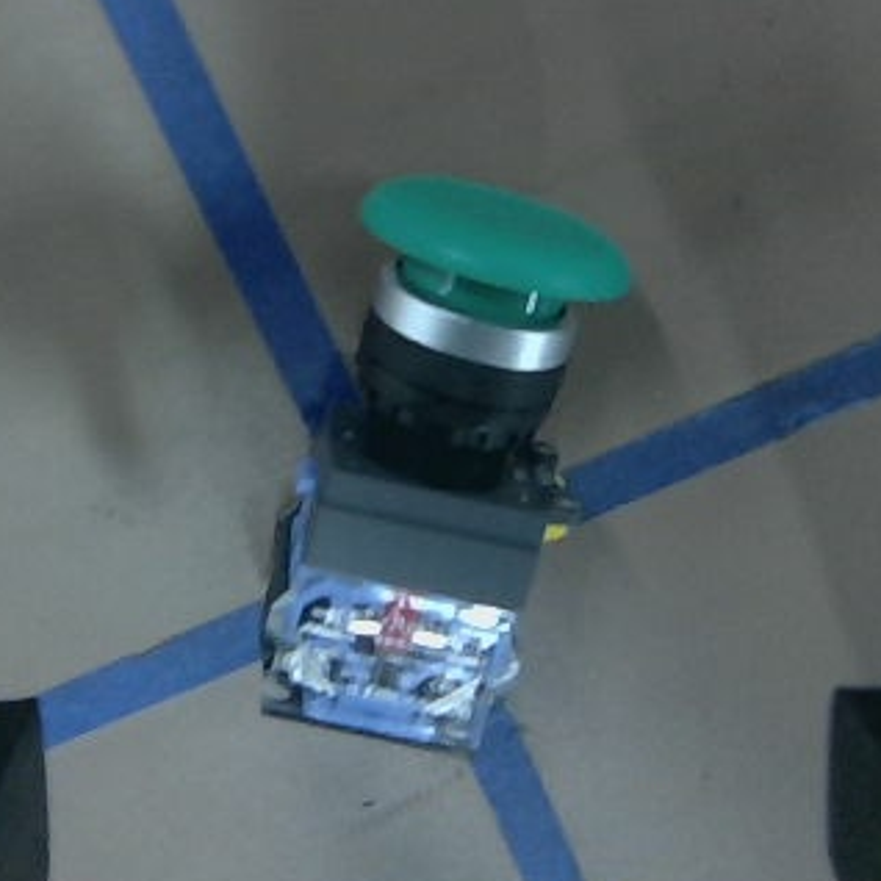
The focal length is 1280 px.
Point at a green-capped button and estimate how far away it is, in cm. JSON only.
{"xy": [494, 256], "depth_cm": 16.9}
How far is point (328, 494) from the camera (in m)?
0.18
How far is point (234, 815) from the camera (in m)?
0.22
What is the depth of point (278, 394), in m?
0.21
